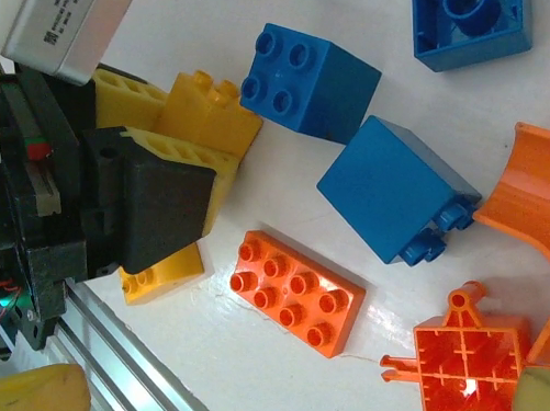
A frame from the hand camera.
If the picture loses rows of pixels from its bottom, does the blue brick near (471, 14) outlast the small blue block near (305, 84)?
yes
Which is horizontally closer to the image's left edge, the blue brick near (471, 14) or the small blue block near (305, 84)?
the small blue block
A robot computes the horizontal offset from the small blue block near (305, 84) to the blue brick near (471, 14) in image pixels, with x increasing rightward. Is that offset positive or negative?
positive
